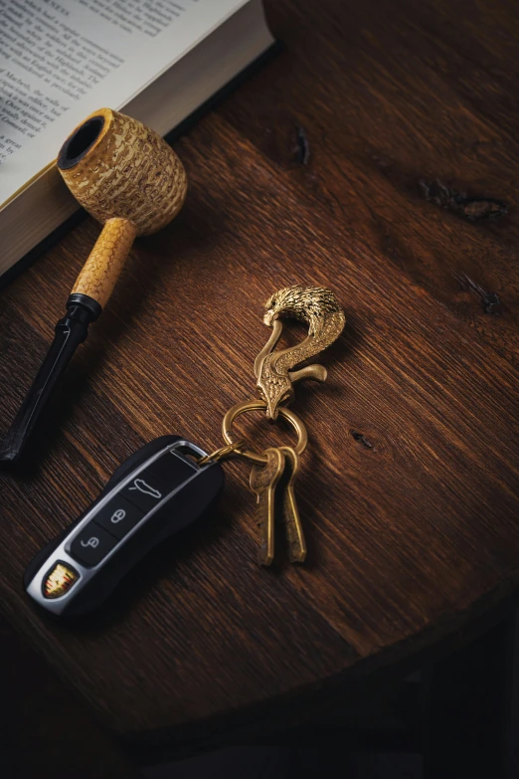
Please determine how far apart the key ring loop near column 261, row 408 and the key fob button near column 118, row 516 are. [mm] 81 millimeters
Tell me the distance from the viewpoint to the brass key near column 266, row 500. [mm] 469 millimeters
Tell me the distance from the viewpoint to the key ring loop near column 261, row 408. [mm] 497 millimeters
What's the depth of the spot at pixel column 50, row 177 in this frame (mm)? 531 millimeters
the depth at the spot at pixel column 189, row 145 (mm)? 582 millimeters
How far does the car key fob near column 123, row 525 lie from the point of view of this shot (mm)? 453 millimeters
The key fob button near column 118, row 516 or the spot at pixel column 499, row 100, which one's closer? the key fob button near column 118, row 516
